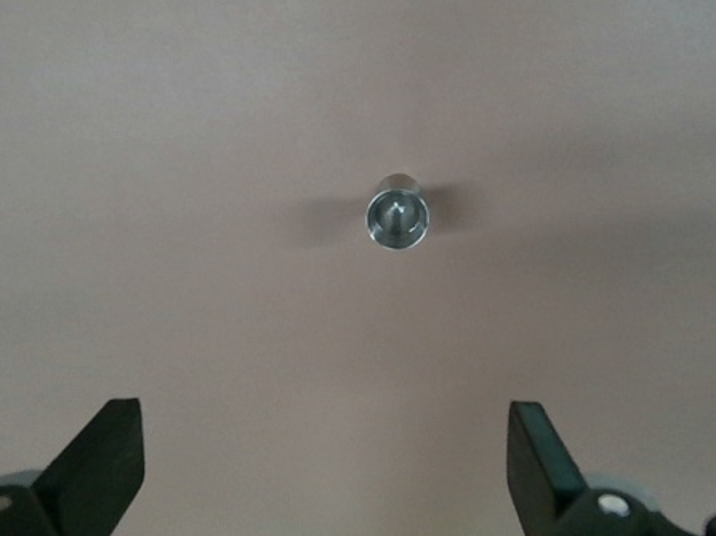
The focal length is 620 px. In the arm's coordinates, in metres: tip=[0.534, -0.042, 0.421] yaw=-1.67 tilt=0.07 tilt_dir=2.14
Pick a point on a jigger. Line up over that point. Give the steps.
Jigger: pixel (396, 213)
Where the gripper would land: (372, 232)
Gap right in the picture ≈ 0.019 m
Gap up in the picture ≈ 0.014 m
Picture right, in the arm's axes = (cos(yaw), sin(yaw)) = (cos(-1.67), sin(-1.67)) = (-0.099, -0.995)
Picture up, in the arm's axes = (-sin(yaw), cos(yaw)) = (0.995, -0.099)
Move = gap right × picture right + gap up × picture up = 0.019 × (-0.099, -0.995) + 0.014 × (0.995, -0.099) = (0.012, -0.020) m
Target = tip + move = (0.534, -0.042) + (0.012, -0.020) = (0.546, -0.062) m
Distance to move = √(0.012² + (-0.020)²) = 0.023 m
Lined up before the move (within 0.02 m)? 0.023 ≥ 0.02, so no
